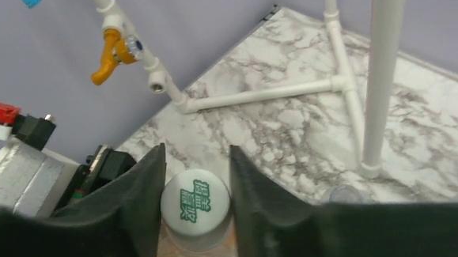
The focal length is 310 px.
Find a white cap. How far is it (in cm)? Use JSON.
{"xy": [195, 197], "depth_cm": 12.3}
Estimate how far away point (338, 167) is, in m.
0.56
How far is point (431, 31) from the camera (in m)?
0.57
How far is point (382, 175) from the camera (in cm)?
52.7
